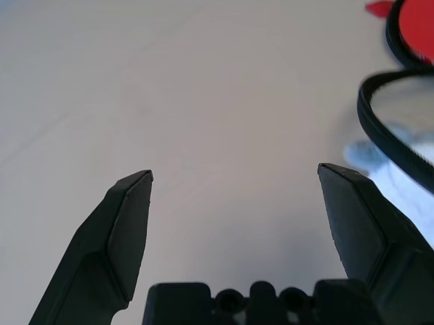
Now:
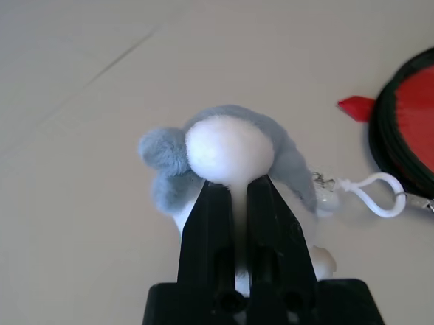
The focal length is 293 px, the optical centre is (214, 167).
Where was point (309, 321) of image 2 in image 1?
on the gripper
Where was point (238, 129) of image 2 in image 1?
out of view
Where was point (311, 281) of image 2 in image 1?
on the gripper
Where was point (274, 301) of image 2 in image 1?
on the gripper
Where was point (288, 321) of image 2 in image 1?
on the gripper
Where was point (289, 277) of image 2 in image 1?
on the gripper
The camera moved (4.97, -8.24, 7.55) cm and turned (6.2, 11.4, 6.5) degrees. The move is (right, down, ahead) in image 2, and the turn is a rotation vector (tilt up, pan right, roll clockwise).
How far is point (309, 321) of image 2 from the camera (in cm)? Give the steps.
Match in image 1: it moves with the camera, so can't triangulate
Estimated depth ≈ 5.6 cm
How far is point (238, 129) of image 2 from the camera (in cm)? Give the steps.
Match in image 1: out of view, so can't triangulate
Estimated depth ≈ 10.8 cm
